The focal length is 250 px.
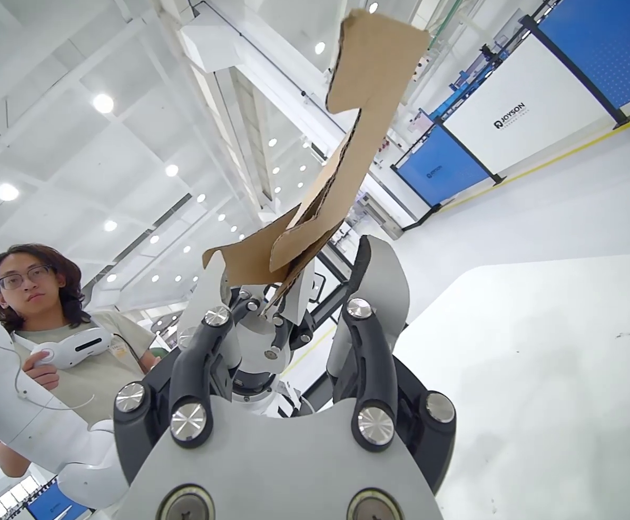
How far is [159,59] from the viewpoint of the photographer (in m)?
2.745

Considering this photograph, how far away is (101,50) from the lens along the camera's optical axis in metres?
2.214

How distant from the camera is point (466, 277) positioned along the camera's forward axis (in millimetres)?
592

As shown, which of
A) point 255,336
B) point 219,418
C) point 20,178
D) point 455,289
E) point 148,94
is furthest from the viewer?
point 148,94

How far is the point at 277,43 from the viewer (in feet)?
9.341

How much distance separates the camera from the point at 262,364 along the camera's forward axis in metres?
0.199

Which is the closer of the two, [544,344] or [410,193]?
[544,344]

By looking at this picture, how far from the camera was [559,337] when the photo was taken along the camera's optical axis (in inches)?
12.34

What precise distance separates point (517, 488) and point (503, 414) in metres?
0.081

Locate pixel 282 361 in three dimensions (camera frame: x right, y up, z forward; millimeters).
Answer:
(-28, -81, 201)

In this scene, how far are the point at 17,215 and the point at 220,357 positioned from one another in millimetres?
4311

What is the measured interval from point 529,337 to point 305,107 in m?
3.433

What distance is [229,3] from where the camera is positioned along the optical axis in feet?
8.612

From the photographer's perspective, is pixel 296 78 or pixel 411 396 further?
pixel 296 78

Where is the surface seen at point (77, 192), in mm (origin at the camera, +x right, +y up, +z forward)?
(-3144, 887, 2944)

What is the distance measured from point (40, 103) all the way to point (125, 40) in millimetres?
1101

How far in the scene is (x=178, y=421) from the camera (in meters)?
0.056
